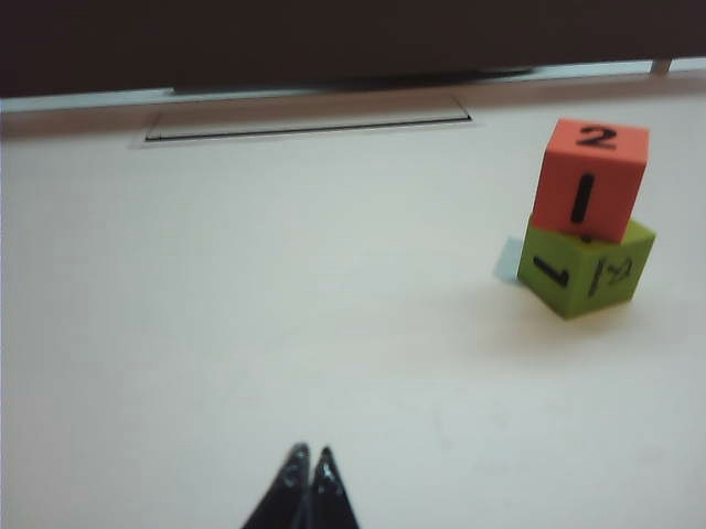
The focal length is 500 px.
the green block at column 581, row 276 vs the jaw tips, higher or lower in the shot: higher
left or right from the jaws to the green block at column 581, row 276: right
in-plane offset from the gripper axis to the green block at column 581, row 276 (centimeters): right: 13.4, down: 6.6
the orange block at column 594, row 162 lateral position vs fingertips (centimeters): right: 13.0
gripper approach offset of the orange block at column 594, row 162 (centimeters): 19.7
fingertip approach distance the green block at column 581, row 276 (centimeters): 18.7
